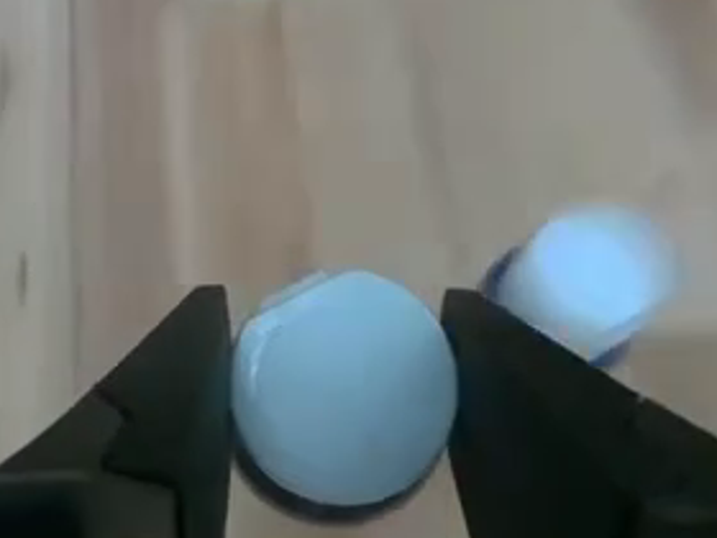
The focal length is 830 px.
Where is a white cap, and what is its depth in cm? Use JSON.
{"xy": [346, 375], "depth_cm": 9.1}
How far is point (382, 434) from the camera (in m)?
0.089
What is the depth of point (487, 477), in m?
0.092
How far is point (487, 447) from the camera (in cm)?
9.2
